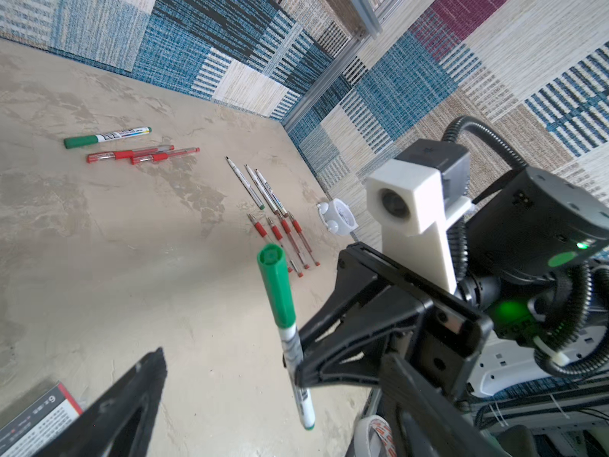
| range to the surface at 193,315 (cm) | 32.0 |
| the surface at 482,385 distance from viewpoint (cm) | 44.4 |
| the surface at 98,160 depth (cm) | 31.8 |
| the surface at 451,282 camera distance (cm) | 17.2 |
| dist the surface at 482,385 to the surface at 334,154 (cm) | 67.8 |
